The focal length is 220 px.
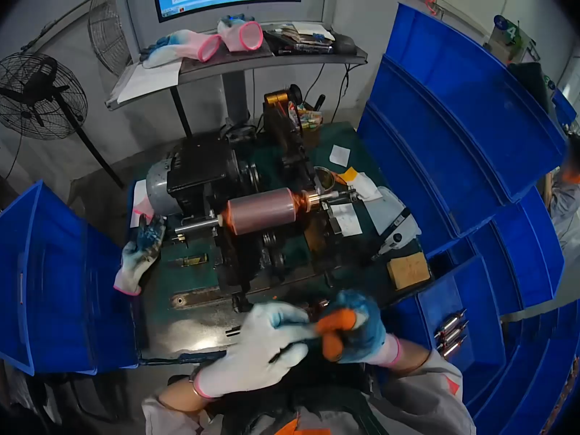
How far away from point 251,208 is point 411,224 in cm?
39.2

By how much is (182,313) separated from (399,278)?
457 millimetres

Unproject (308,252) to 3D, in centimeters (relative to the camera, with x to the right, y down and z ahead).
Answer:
(3.6, 6.6, 42.4)

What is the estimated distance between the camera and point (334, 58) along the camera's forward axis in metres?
0.329

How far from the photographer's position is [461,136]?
12.71 inches

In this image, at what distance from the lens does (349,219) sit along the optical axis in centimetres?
47.1

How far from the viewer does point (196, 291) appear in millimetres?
392

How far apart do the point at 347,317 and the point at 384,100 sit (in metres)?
0.540

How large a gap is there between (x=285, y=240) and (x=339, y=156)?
0.296 m

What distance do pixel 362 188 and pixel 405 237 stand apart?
0.160 metres

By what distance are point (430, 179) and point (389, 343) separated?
1.235 feet

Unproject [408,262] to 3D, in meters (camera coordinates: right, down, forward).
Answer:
(0.268, 0.102, 0.448)

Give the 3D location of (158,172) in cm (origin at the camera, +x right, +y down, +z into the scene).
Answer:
(-25.3, -8.6, 37.1)

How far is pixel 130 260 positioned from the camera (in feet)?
1.220

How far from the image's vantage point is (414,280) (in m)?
0.428

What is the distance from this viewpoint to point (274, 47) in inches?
12.88

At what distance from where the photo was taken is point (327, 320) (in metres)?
0.199

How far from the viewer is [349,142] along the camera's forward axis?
2.038 feet
